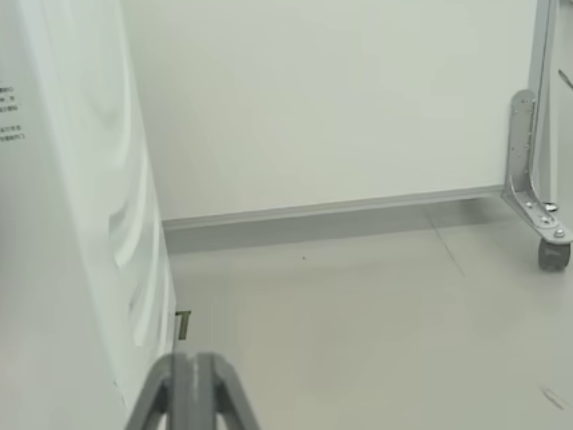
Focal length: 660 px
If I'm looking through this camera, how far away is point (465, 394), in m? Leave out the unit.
0.822
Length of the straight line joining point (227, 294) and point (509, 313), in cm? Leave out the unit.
42.3
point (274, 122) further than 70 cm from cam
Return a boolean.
true
